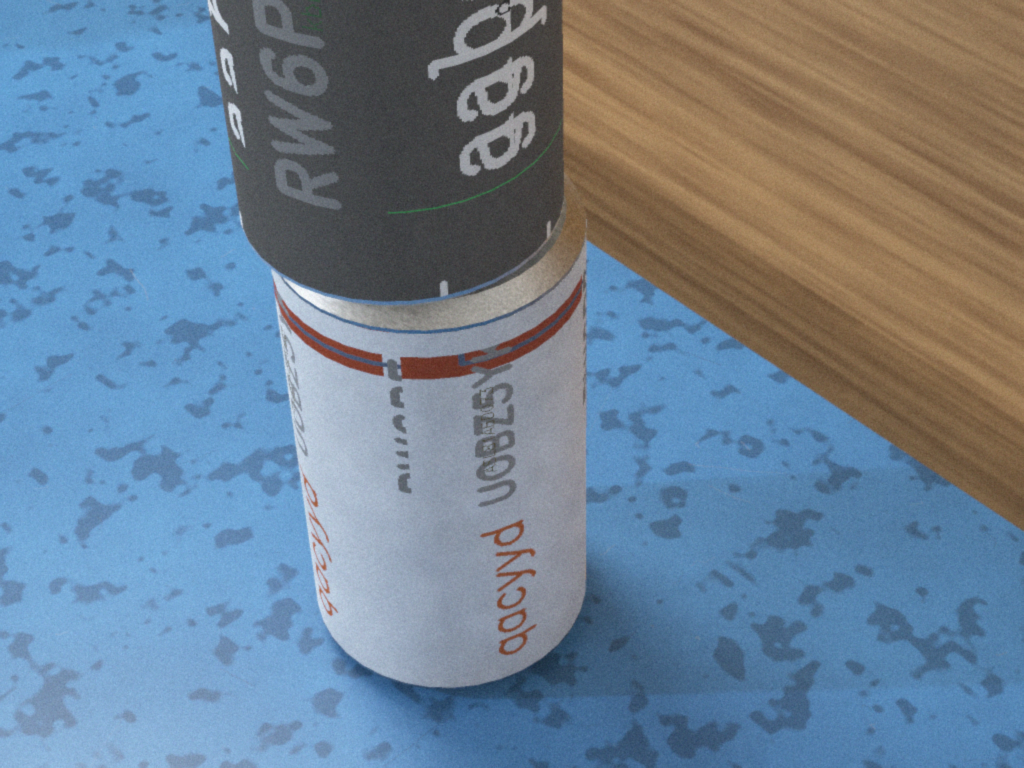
Query: delta depth the spot at (275, 392) vs the can at (447, 467)?
a: 0.078 metres b: 0.132 metres
Result: b
Query: What's the distance to the spot at (870, 227) from the camera position?
a: 0.585 metres b: 0.305 metres
Result: a
Query: please estimate depth for the spot at (886, 326)
a: 0.602 metres b: 0.881 metres
Result: a
Query: depth from camera for the spot at (446, 445)
a: 0.248 metres b: 0.701 metres c: 0.417 metres
Result: c
Query: The spot at (347, 478): less than 1 metre from camera?
a: No b: Yes
Result: b
Query: Between the can at (447, 467) and the spot at (886, 326), what's the distance?
a: 0.222 metres b: 0.465 metres
Result: a
Query: Work out how far the spot at (677, 488) is from the camera's viewpoint.
a: 0.524 metres b: 0.249 metres
Result: a
